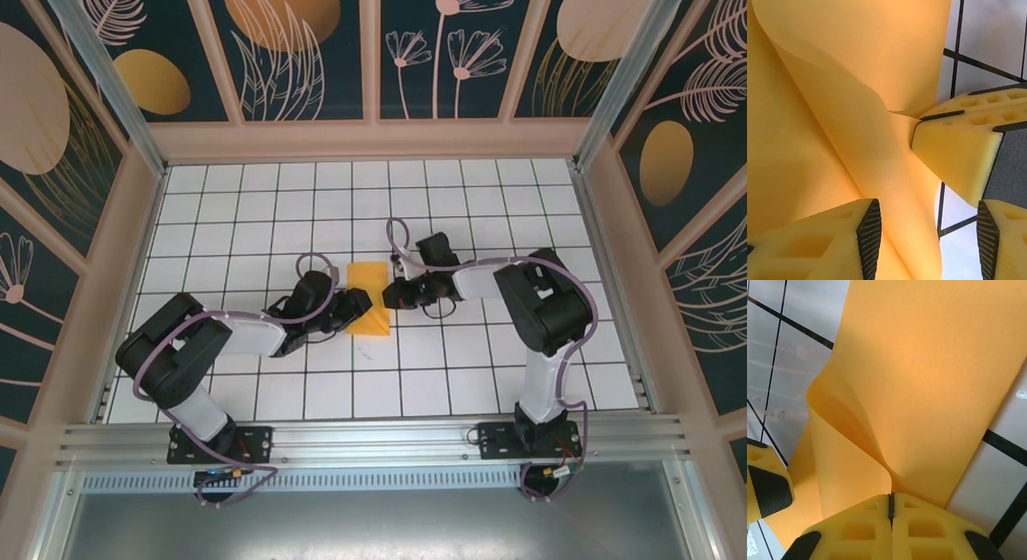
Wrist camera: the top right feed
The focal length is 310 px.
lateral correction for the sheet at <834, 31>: Left: 3.4 cm.
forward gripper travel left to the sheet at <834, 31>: 3.9 cm.
